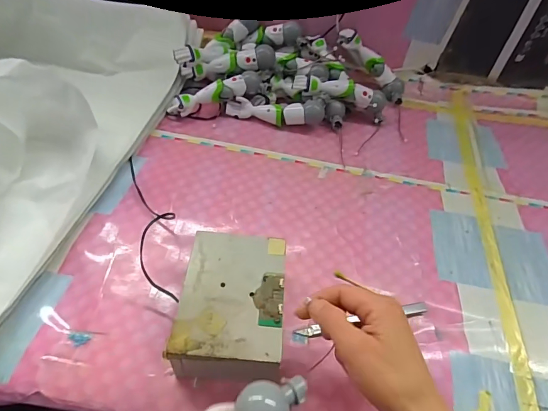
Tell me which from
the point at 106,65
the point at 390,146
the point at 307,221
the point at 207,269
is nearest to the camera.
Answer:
the point at 207,269

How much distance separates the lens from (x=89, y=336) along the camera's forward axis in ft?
1.156

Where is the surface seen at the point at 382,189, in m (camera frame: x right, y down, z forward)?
(0.148, -0.022, 0.513)

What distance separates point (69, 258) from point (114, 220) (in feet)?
0.205

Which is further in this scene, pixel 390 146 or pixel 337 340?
pixel 390 146

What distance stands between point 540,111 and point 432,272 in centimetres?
44.7

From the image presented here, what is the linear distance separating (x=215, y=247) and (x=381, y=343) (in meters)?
0.177

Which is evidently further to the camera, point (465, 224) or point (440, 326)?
point (465, 224)

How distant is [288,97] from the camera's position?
24.02 inches

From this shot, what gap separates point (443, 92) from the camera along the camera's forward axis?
2.239 feet

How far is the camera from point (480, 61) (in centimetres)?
66.1

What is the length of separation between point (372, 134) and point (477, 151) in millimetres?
165

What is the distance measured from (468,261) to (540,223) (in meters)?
0.135

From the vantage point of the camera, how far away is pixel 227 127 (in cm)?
57.6

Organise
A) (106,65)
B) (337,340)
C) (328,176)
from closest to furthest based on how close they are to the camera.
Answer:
(337,340), (328,176), (106,65)

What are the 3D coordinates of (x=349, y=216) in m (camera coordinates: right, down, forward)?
(0.095, 0.014, 0.476)

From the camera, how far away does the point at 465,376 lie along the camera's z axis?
1.159 ft

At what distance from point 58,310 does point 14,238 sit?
90 mm

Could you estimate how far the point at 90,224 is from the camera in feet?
1.442

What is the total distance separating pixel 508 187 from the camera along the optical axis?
0.536 m

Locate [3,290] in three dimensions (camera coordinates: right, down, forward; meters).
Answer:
(-0.255, 0.080, 0.353)

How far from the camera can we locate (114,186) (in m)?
0.475
